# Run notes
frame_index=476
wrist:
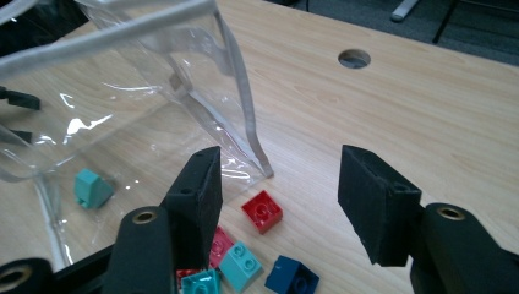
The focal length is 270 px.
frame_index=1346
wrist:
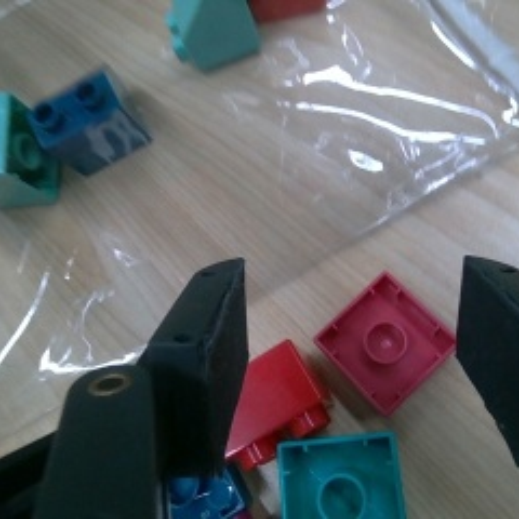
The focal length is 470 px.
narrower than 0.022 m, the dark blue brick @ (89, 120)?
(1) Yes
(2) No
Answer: (2) No
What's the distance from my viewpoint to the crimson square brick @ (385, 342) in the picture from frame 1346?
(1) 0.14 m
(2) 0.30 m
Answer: (1) 0.14 m
